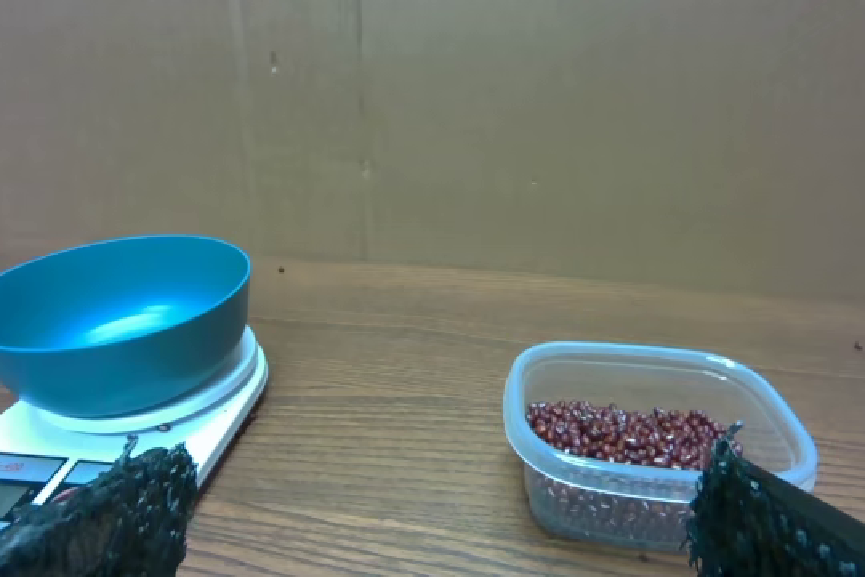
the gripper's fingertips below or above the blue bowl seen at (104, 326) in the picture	below
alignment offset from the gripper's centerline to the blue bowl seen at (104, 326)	left: 26.7 centimetres, down: 12.1 centimetres
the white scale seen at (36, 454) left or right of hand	left
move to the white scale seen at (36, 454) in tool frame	left: 25.1 centimetres, down: 15.0 centimetres, forward: 16.6 centimetres
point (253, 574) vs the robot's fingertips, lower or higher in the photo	lower
